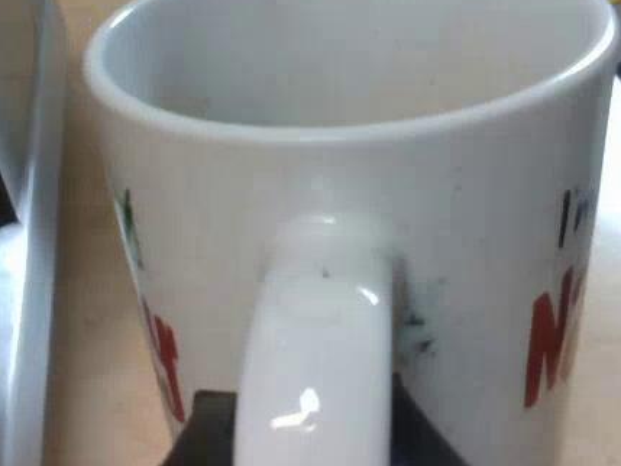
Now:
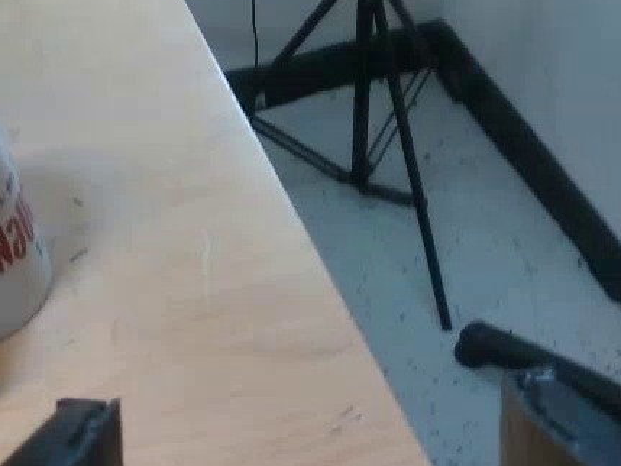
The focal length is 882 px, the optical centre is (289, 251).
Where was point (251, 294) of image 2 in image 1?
out of view
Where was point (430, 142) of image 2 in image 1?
out of view
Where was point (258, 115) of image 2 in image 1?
hidden
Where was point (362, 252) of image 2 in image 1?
hidden
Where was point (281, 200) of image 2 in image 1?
out of view
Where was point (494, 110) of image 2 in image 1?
out of view
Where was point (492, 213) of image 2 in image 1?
out of view
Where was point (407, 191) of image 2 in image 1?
out of view
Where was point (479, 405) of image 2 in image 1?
out of view
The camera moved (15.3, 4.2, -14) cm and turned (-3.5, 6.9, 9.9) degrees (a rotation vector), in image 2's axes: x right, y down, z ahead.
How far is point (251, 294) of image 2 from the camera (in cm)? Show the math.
Match in image 1: out of view, so can't triangulate
Estimated depth ≈ 41.4 cm
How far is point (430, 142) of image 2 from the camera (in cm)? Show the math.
Match in image 1: out of view, so can't triangulate
Estimated depth ≈ 142.5 cm
